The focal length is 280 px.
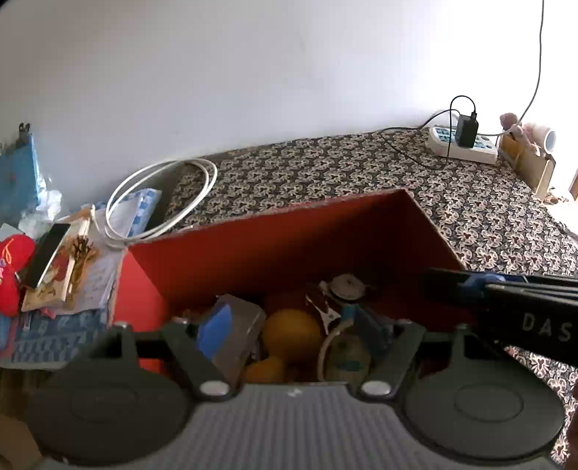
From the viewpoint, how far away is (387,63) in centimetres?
49.3

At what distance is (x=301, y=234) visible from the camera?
0.272 metres

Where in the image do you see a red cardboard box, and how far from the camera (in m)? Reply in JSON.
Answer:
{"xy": [273, 239], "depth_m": 0.269}

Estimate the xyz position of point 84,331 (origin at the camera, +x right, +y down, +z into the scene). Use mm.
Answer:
(-314, 144, 316)

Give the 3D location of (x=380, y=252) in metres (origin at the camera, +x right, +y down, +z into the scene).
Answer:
(0.109, 0.021, 0.316)

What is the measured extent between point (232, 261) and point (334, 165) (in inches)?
12.68

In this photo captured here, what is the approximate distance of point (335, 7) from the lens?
15.83 inches

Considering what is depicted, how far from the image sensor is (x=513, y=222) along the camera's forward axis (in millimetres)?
366

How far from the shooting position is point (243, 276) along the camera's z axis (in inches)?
11.66

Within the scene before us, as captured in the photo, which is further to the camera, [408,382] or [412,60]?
[412,60]

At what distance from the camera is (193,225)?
43.3 cm

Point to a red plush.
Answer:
(9,276)

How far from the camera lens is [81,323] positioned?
325 millimetres

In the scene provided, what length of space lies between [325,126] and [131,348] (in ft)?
1.987

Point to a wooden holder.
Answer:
[529,158]

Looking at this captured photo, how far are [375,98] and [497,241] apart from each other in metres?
0.406

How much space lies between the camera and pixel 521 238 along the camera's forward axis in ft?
1.111

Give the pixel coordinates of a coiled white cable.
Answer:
[159, 202]

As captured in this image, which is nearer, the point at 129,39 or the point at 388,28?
the point at 129,39

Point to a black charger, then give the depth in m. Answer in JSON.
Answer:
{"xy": [462, 141], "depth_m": 0.471}

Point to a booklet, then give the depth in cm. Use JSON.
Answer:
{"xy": [66, 269], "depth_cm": 36.9}

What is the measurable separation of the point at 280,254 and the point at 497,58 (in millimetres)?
771

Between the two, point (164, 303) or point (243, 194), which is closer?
point (164, 303)
